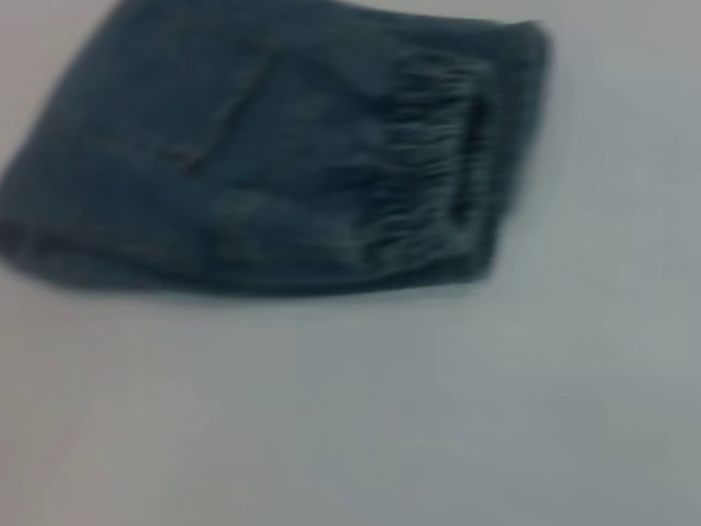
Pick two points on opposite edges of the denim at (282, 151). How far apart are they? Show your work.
Real span ≈ 24.3 cm
Edges: (45, 112), (512, 190)
Apparent span = √((512 − 45)² + (190 − 112)²) = 473 px
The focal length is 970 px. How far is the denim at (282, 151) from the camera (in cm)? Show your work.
Distance = focal length × real span ÷ apparent span = 970 × 24.3 ÷ 473 = 49.8 cm
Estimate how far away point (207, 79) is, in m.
0.517
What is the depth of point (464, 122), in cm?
48.0
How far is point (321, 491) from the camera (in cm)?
43.8
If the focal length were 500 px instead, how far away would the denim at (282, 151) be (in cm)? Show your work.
Distance = focal length × real span ÷ apparent span = 500 × 24.3 ÷ 473 = 25.7 cm
